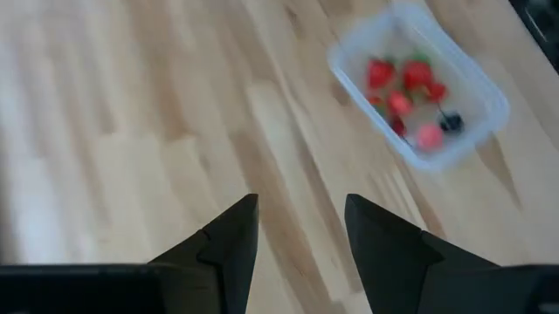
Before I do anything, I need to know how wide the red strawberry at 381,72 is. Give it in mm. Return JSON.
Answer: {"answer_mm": 32}
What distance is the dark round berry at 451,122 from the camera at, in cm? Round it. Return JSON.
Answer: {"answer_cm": 33}
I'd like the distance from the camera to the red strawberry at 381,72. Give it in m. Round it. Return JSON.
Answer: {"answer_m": 0.33}
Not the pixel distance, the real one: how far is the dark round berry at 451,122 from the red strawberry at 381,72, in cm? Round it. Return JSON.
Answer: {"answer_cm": 10}
